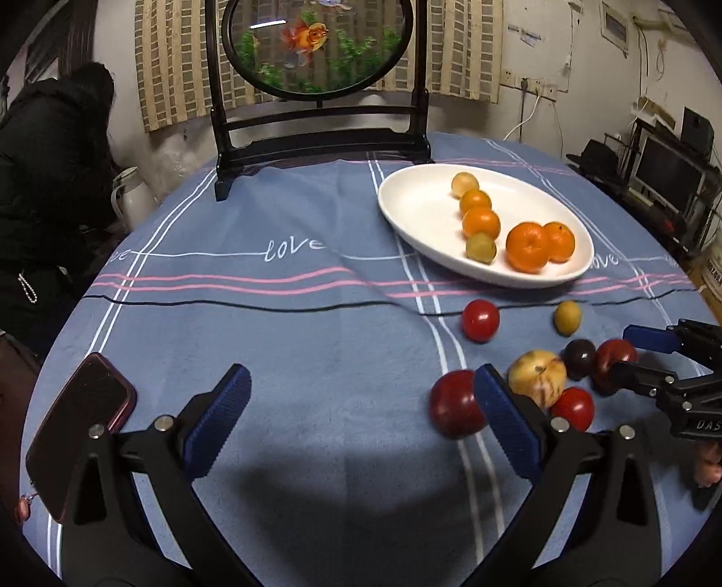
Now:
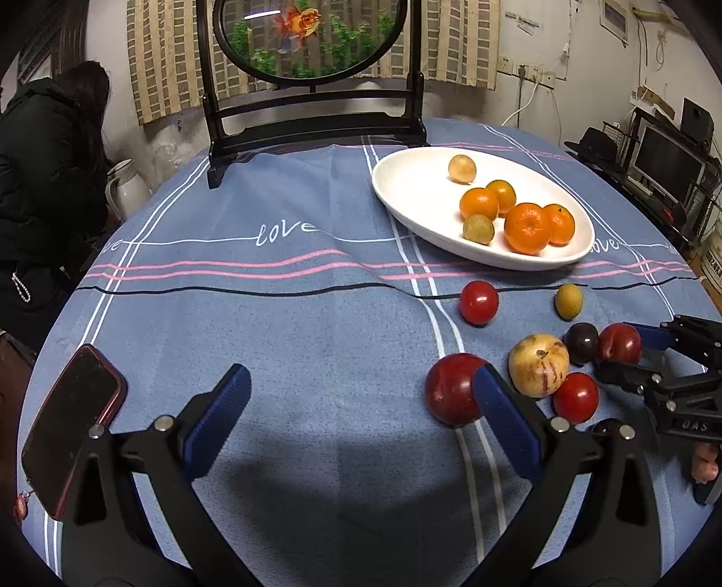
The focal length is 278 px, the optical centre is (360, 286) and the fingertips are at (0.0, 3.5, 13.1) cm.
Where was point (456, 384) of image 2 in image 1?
[458, 398]
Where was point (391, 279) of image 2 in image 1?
[396, 297]
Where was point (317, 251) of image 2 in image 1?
[324, 268]
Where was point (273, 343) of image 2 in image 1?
[281, 359]
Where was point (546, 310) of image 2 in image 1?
[545, 327]
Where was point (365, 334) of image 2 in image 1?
[370, 351]
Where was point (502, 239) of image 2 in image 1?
[504, 258]
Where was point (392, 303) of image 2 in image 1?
[397, 321]
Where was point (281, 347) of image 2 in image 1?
[289, 363]
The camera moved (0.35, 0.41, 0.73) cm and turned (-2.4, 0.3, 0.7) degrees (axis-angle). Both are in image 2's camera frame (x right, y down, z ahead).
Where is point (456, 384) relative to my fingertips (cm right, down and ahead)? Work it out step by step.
Match in image 1: (458, 398)
Lens distortion: too large to triangulate
Estimated depth ≈ 11.8 cm
Right of the camera ≈ 4.4 cm
Down from the camera ≈ 4.5 cm
Offset = (right, down, depth) − fingertips = (4.4, 4.5, 11.8) − (0.0, 3.5, 13.1) = (4.4, 1.0, -1.3) cm
Between the fingers? maybe
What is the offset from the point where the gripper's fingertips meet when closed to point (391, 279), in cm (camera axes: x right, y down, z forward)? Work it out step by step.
Match in image 1: (396, 297)
Lens distortion: small
With the camera's turn undone = (396, 297) rotated by (2.4, -0.3, -0.7) degrees = (395, 285)
Disparity in y = 285 − 279 = 6 px, too small to triangulate
Estimated depth ≈ 21.0 cm
Right of the camera = (x − centre x) × depth / focal length = (391 − 360) × 21.0 / 278 = 2.3 cm
Down from the camera = (y − centre y) × depth / focal length = (279 − 286) × 21.0 / 278 = -0.5 cm
Offset = (right, down, depth) − fingertips = (2.3, -0.5, 21.0) − (0.0, 3.5, 13.1) = (2.3, -4.0, 7.9) cm
Between the fingers? no
